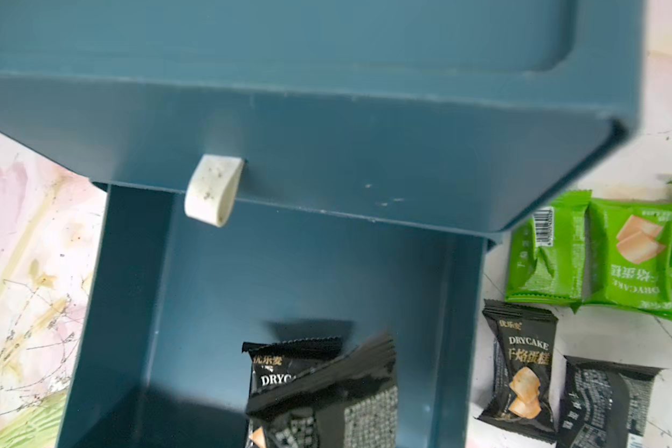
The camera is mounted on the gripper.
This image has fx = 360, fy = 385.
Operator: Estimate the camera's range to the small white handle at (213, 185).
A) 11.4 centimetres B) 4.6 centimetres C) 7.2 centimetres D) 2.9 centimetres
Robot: A
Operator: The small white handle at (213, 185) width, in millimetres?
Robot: 15 millimetres
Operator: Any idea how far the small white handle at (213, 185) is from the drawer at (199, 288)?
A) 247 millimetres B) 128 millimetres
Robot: B
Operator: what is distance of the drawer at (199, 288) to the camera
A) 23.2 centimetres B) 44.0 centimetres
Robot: A
